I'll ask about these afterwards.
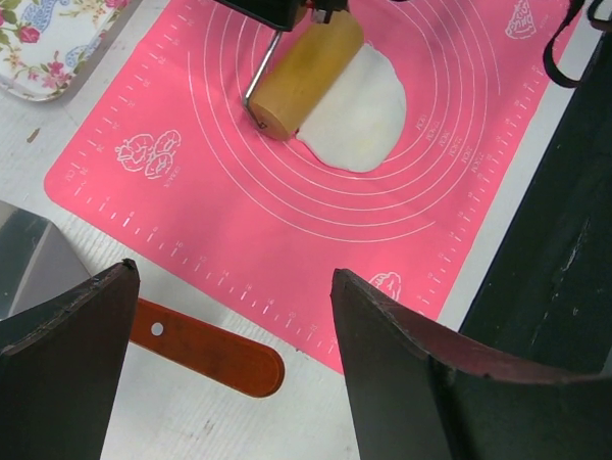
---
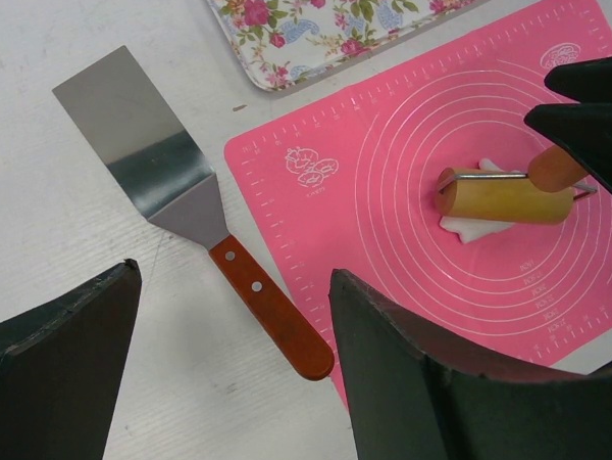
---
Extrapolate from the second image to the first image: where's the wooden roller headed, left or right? Left.
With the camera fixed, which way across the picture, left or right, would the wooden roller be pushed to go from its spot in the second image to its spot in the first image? Left.
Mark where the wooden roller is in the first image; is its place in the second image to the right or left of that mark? Right.
